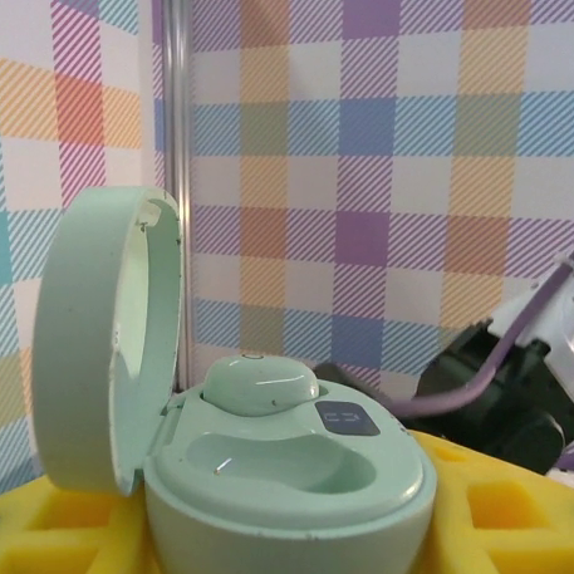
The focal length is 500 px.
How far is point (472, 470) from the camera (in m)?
0.071
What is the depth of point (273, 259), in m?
0.871
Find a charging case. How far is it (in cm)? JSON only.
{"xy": [324, 482], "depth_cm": 6.4}
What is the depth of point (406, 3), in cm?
72.5
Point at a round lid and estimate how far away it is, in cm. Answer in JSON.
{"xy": [109, 294], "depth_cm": 5.5}
